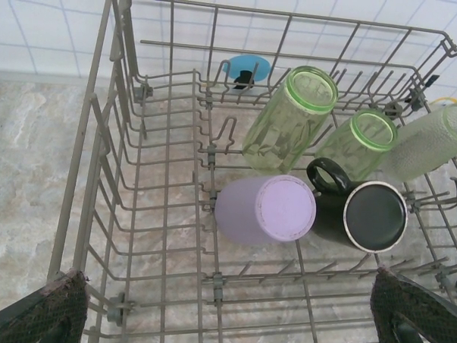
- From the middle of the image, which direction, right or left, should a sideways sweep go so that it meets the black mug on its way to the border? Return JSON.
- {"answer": "right"}
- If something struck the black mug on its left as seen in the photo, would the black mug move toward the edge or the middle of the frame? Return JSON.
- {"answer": "the edge"}
